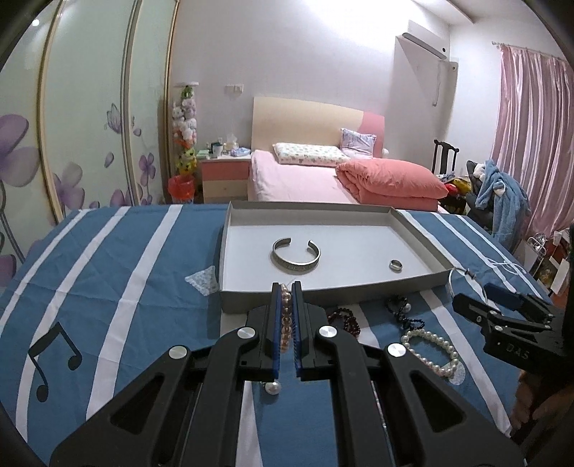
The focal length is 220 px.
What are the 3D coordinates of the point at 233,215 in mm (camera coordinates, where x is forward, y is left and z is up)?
(370, 91, 31)

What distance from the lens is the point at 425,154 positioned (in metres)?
2.527

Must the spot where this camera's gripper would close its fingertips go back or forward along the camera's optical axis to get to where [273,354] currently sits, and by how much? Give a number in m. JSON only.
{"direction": "back", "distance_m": 0.064}

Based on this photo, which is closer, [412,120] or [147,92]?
[147,92]

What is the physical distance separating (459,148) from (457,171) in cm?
31.2

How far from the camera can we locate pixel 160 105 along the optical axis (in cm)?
155.0

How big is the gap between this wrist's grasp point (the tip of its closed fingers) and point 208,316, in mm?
125

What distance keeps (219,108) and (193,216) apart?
1.956 m

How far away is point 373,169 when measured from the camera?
4.072 ft

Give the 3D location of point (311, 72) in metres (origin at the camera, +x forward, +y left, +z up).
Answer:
(1.814, -0.256, 1.644)

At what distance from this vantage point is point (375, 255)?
332 millimetres

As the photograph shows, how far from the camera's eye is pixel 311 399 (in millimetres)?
147

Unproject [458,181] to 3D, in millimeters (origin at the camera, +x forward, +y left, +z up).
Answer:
(1798, -1846, 552)

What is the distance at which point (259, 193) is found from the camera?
4.418ft

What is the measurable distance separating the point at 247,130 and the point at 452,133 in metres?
2.727

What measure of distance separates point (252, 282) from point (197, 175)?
1980 mm

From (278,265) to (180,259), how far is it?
136 millimetres

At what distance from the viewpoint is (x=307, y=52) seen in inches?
66.47

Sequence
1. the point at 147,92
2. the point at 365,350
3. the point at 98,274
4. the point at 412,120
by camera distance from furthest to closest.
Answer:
the point at 412,120 > the point at 147,92 > the point at 98,274 > the point at 365,350

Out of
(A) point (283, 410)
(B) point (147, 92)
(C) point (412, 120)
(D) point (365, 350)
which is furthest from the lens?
(C) point (412, 120)

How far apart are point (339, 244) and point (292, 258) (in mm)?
87

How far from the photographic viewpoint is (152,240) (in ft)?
1.010

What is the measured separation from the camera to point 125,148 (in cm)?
111.3

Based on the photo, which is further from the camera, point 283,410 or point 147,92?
point 147,92

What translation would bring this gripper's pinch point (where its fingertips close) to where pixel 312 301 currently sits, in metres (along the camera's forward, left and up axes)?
(0.095, -0.028, -0.037)

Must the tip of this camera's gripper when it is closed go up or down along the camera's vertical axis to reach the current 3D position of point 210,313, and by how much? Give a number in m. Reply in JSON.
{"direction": "down", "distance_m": 0.050}

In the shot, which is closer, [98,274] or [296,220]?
[98,274]
